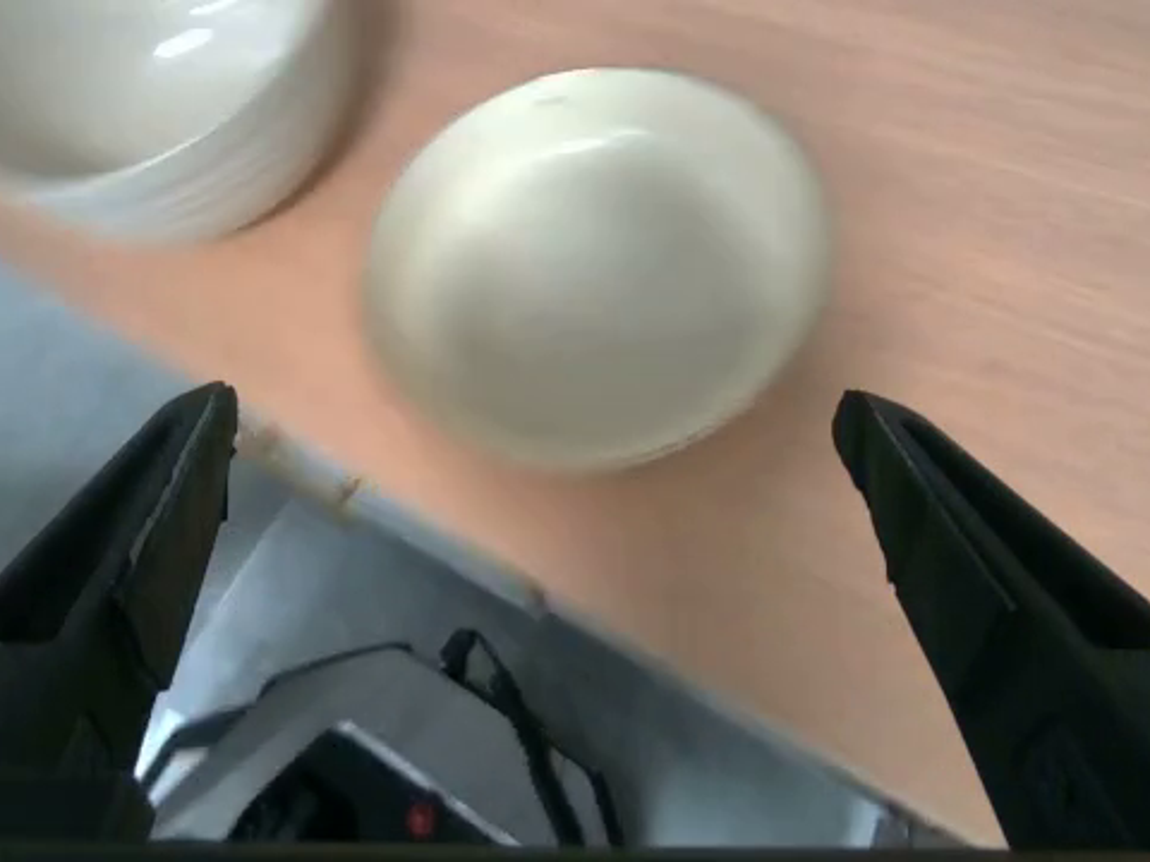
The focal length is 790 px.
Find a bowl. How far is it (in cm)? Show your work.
Pixel: (595, 266)
Endpoints: (365, 270), (827, 270)
Size in pixels = 827 - 365 = 462 px
True size ≈ 15.8 cm
Distance from the camera = focal length · true size / size in pixels = 790 · 15.8 / 462 = 27.0 cm
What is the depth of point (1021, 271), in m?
0.252
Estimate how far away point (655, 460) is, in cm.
24.8
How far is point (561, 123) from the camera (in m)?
0.289
